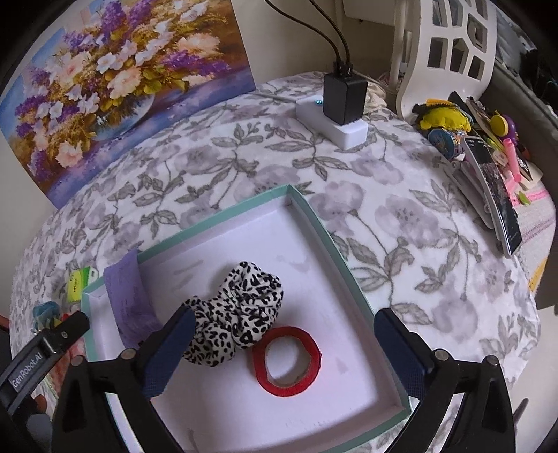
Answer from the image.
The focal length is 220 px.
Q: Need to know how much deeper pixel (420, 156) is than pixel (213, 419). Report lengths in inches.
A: 4.1
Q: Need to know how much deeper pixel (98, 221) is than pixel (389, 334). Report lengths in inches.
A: 7.1
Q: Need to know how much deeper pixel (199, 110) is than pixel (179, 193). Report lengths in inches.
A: 3.9
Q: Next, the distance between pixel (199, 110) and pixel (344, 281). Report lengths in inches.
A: 16.8
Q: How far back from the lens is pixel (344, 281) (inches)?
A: 6.7
